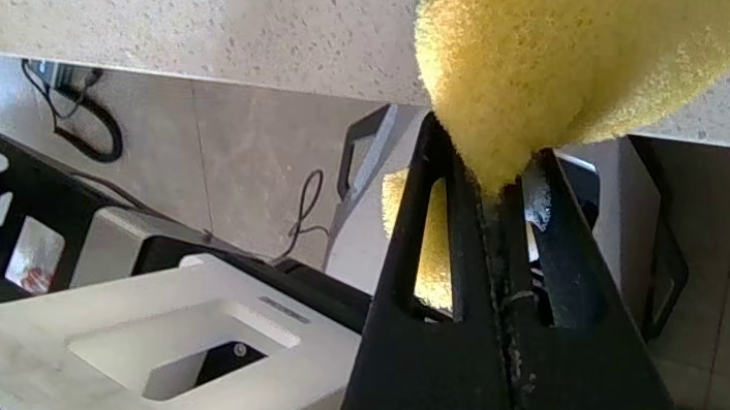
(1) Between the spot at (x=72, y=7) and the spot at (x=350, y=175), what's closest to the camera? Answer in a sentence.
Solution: The spot at (x=72, y=7) is closest.
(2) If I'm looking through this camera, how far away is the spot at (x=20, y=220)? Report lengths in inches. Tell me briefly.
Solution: Depth: 23.3 inches.
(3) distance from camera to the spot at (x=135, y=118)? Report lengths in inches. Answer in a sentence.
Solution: The spot at (x=135, y=118) sits about 73.5 inches away.
